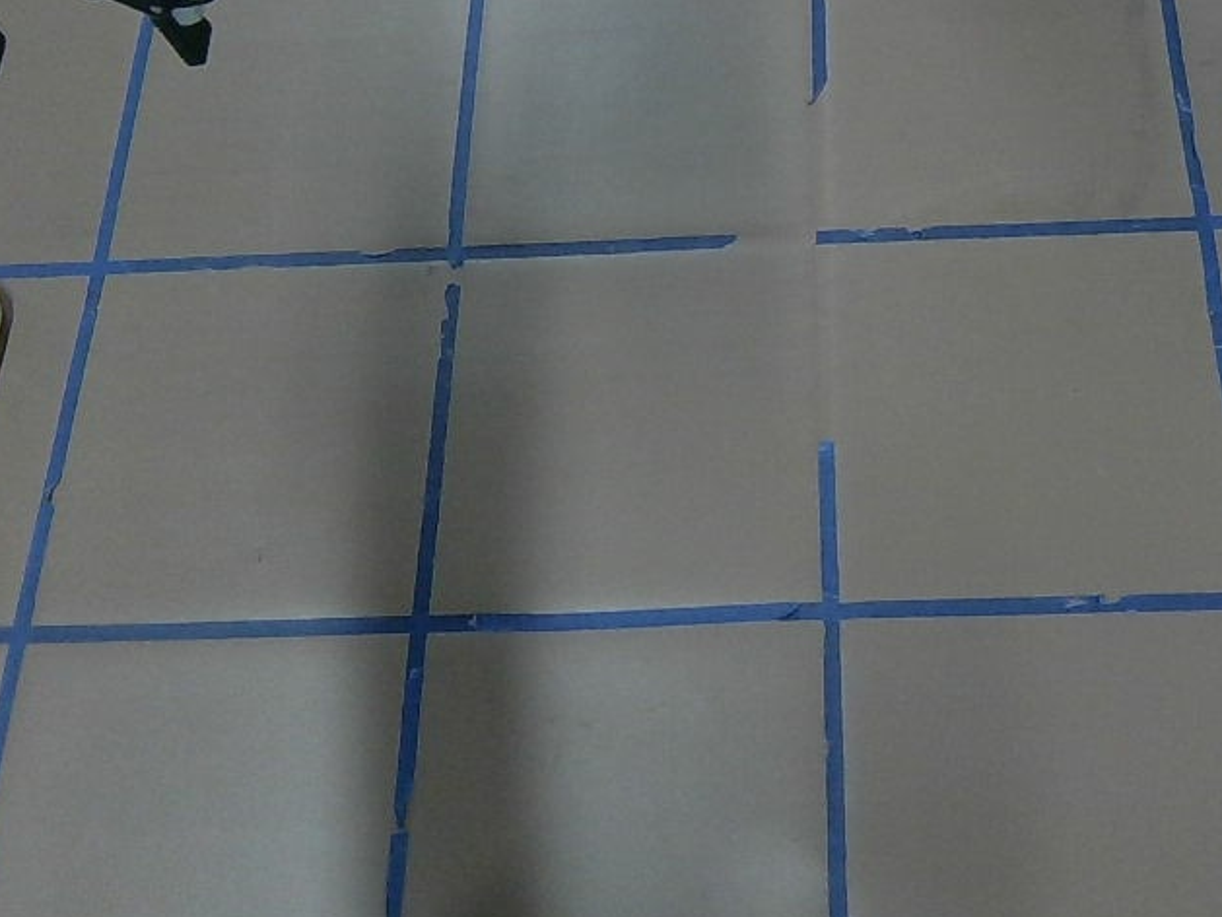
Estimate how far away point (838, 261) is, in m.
0.87
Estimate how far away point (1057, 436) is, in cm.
82.4
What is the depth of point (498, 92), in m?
0.95
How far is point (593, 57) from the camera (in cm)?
95.1
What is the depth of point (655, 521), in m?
0.81
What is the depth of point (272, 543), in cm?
82.6
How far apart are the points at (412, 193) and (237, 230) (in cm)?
11.8
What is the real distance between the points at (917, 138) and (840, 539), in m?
0.27
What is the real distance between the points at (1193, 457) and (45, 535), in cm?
69.9
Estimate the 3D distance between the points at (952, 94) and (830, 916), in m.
0.51
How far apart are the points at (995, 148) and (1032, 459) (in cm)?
21.3
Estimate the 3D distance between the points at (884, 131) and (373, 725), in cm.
48.3
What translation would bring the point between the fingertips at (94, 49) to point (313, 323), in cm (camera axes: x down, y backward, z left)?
13.2, -28.9, 0.7
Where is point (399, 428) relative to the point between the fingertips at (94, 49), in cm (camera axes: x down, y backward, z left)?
19.6, -25.5, -5.8
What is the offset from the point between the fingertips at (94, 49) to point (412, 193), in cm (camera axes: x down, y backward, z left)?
4.7, -32.5, -4.7
